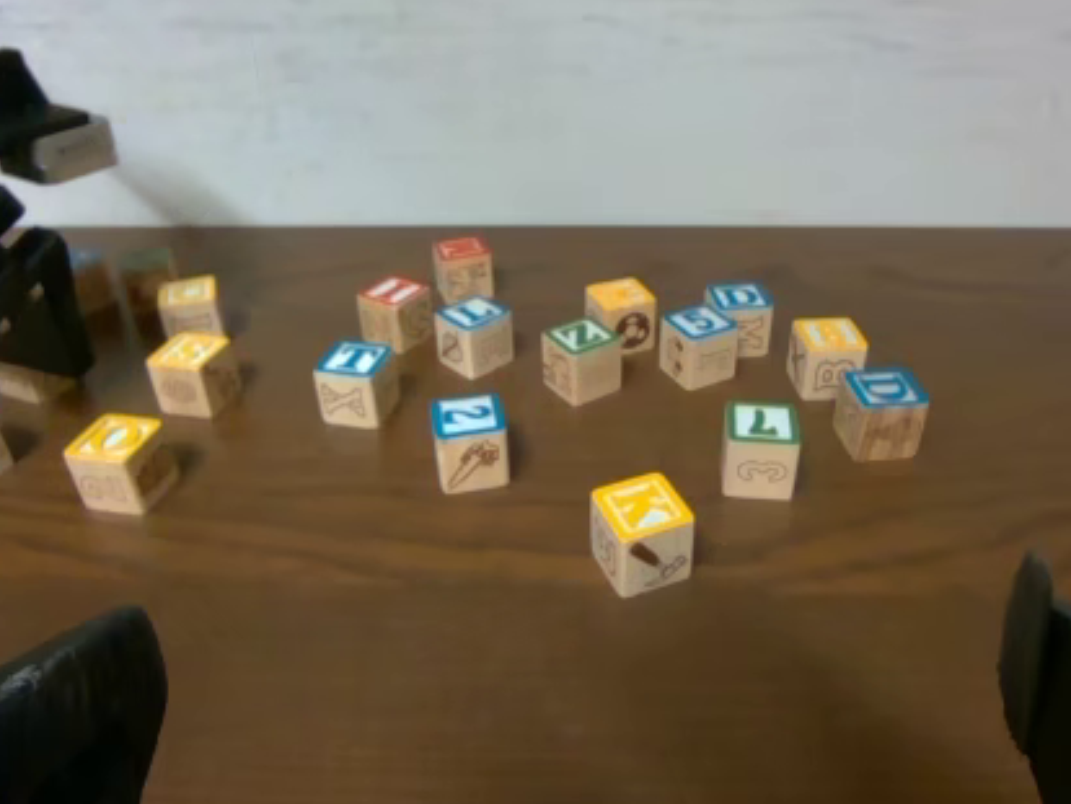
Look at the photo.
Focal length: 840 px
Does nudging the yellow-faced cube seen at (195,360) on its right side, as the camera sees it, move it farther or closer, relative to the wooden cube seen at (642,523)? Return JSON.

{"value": "farther"}

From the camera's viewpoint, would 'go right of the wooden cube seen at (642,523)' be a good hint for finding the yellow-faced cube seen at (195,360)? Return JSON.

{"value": "no"}

